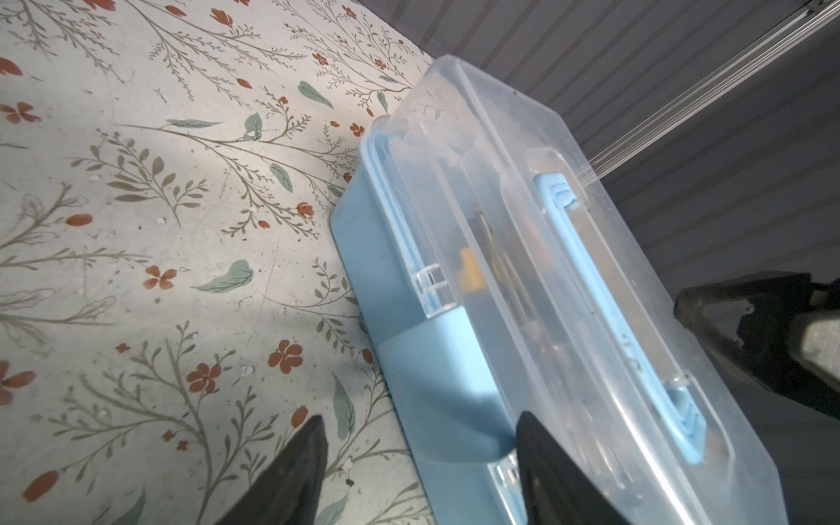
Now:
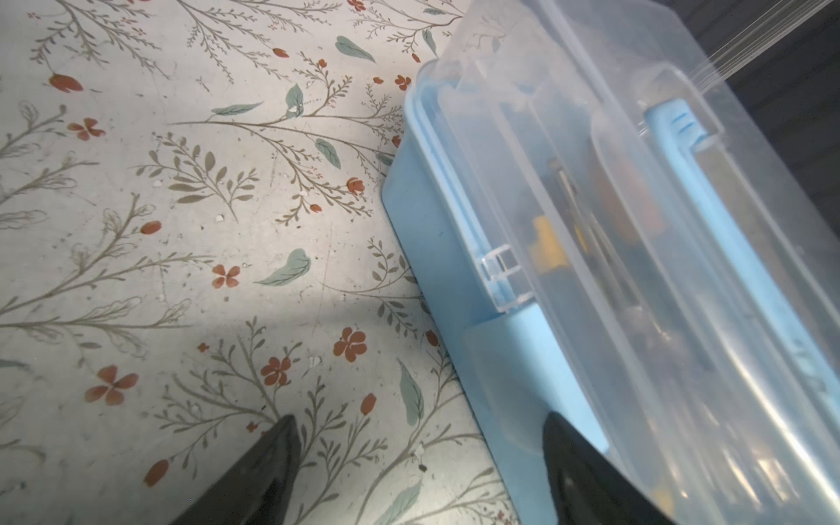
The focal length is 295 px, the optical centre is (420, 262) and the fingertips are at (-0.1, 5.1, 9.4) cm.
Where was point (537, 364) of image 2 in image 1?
[459, 360]
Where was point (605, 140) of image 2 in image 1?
[509, 195]
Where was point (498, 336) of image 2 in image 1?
[426, 337]
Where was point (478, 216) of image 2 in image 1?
[416, 241]
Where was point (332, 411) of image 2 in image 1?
[261, 422]
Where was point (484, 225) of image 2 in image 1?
[420, 248]
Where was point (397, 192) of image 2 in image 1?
[345, 219]
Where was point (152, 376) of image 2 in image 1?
[53, 376]
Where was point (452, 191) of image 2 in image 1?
[395, 218]
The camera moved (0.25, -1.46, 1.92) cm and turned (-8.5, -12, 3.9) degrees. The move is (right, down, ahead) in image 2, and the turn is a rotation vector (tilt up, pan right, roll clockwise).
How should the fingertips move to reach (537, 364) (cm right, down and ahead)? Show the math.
Match in image 1: (459, 360)
Lens distortion: small
With the camera's turn undone = (459, 360) rotated by (8.5, 12, -3.9) degrees = (527, 312)
Parallax in y = 312 − 364 = -52 px
Pixels from centre = 312 − 262 = 50 px
Depth = (focal length × move down − pixels from centre × move ahead) ÷ parallax = (295 × (-1.46) − 50 × 1.92) ÷ (-52) = (-430.7 − 96) ÷ (-52) = -526.7 ÷ (-52) = 10.1 cm
Right of the camera ≈ 4.0 cm
Down from the camera ≈ 3.2 cm
Offset = (right, down, depth) − fingertips = (4.0, 3.2, 10.1) − (-0.1, 5.1, 9.4) = (4.1, -1.9, 0.7) cm
Between the fingers? maybe
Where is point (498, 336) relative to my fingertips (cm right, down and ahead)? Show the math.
Match in image 1: (426, 337)
Lens distortion: small
With the camera's turn undone = (426, 337) rotated by (8.5, 12, -3.9) degrees = (492, 290)
Parallax in y = 290 − 336 = -46 px
Pixels from centre = 290 − 262 = 28 px
Depth = (focal length × move down − pixels from centre × move ahead) ÷ parallax = (295 × (-1.46) − 28 × 1.92) ÷ (-46) = (-430.7 − 53.76) ÷ (-46) = -484.46 ÷ (-46) = 10.5 cm
Right of the camera = (x − centre x) × depth ÷ focal length = (498 − 420) × 10.5 ÷ 295 = 2.8 cm
Down from the camera = (y − centre y) × depth ÷ focal length = (336 − 262) × 10.5 ÷ 295 = 2.6 cm
Offset = (right, down, depth) − fingertips = (2.8, 2.6, 10.5) − (-0.1, 5.1, 9.4) = (2.9, -2.5, 1.1) cm
Between the fingers? no
